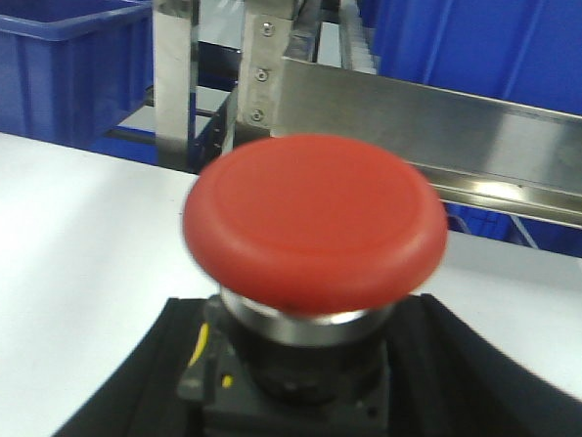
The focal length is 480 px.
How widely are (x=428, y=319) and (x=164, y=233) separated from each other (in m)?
0.385

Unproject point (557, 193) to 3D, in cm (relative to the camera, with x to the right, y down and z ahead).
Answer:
(24.8, -2.4, 45.1)

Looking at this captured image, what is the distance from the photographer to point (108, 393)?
8.1cm

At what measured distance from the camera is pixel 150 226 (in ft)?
1.508

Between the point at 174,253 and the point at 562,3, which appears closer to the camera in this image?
the point at 562,3

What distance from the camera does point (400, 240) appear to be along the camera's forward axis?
0.241ft

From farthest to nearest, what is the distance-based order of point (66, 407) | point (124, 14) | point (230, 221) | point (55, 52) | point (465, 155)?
point (124, 14)
point (55, 52)
point (465, 155)
point (66, 407)
point (230, 221)

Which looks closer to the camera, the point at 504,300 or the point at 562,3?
the point at 562,3

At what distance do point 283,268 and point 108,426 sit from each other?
0.036 m

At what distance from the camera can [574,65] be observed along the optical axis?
378mm

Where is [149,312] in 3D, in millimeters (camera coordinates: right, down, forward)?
(-111, 74, 385)

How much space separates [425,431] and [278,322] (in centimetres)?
2.6

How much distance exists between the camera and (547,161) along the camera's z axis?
1.329 feet

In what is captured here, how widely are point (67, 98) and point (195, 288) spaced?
0.311 metres

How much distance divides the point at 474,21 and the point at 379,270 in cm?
36.0

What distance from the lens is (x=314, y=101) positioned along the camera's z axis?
394 millimetres

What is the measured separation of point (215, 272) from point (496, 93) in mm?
384

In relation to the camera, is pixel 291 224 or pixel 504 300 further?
pixel 504 300

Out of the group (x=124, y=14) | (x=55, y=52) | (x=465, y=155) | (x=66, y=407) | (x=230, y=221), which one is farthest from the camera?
(x=124, y=14)

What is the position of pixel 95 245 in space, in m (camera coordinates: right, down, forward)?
(-0.171, 0.024, 0.429)

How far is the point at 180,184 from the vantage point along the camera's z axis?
520mm

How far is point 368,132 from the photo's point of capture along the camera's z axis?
404 millimetres

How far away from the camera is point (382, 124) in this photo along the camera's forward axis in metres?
0.399
